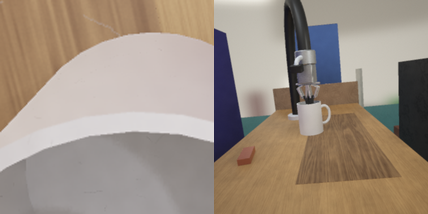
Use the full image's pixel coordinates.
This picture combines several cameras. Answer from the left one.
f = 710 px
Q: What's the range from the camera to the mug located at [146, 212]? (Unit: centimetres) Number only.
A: 22.0
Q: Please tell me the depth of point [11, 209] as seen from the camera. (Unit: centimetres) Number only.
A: 19.9
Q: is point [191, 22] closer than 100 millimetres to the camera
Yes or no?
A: No
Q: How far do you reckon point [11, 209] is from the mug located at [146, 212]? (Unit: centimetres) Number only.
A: 4.4
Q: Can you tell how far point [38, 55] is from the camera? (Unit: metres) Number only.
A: 0.216
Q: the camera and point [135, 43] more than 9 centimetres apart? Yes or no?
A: Yes
